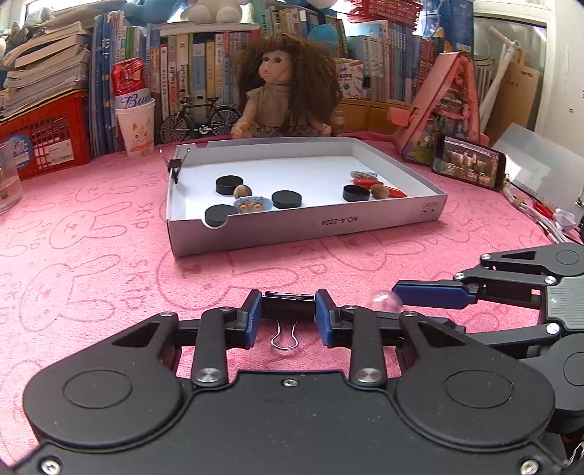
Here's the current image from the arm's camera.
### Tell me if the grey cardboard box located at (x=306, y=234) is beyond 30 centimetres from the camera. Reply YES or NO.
NO

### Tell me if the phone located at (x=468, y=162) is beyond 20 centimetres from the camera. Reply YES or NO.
YES

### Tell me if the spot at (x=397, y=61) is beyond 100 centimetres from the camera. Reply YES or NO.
NO

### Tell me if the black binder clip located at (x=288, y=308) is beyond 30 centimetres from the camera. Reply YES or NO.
NO

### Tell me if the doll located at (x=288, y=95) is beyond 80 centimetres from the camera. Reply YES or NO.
NO

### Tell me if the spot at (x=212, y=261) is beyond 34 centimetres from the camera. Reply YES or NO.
NO

